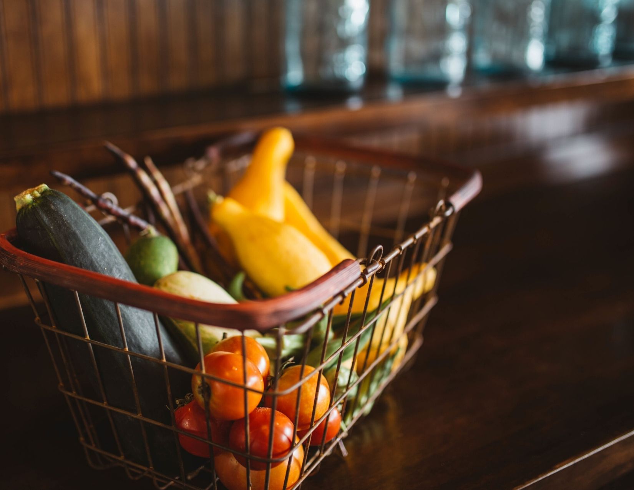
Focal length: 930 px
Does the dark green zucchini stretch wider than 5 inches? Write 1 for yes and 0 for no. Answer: 0
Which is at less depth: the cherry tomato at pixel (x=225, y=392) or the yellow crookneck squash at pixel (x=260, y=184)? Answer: The cherry tomato.
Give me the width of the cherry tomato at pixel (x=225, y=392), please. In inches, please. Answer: 1.7 inches.
